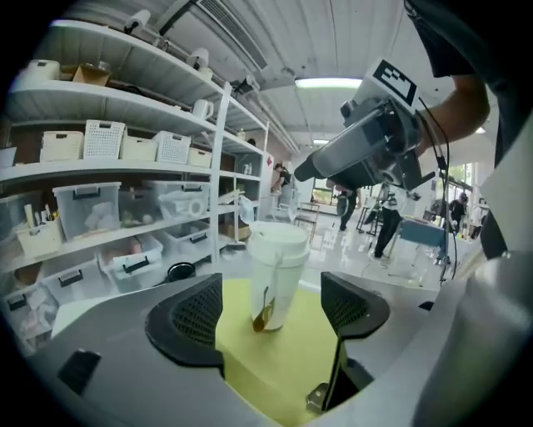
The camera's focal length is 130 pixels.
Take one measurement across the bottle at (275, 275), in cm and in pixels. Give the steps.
True span ≈ 6.9 cm
Edge pixels: (251, 275), (301, 275)
Span in pixels = 301 − 251 = 50 px
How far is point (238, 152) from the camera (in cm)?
201.0
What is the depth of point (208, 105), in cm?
94.1
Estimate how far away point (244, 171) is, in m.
1.995
